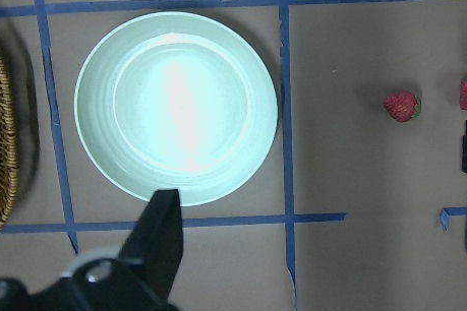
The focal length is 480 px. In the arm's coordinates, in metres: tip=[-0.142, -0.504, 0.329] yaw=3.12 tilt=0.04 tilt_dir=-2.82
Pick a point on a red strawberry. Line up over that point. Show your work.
Red strawberry: pixel (401, 105)
Going straight down, the gripper lands at: (294, 62)
Gap right in the picture: about 0.102 m
Gap up in the picture: about -0.040 m
Picture right, in the arm's axes = (cos(yaw), sin(yaw)) = (cos(3.12), sin(3.12)) = (-1.000, 0.022)
Picture up, in the arm's axes = (-sin(yaw), cos(yaw)) = (-0.022, -1.000)
Move = gap right * picture right + gap up * picture up = 0.102 * (-1.000, 0.022) + (-0.040) * (-0.022, -1.000) = (-0.101, 0.042) m
Goal = tip + move = (-0.142, -0.504) + (-0.101, 0.042) = (-0.243, -0.462) m
Length of the move = sqrt((-0.101)^2 + 0.042^2) = 0.109 m
Lined up before the move (within 0.02 m)? 0.109 >= 0.02, so no
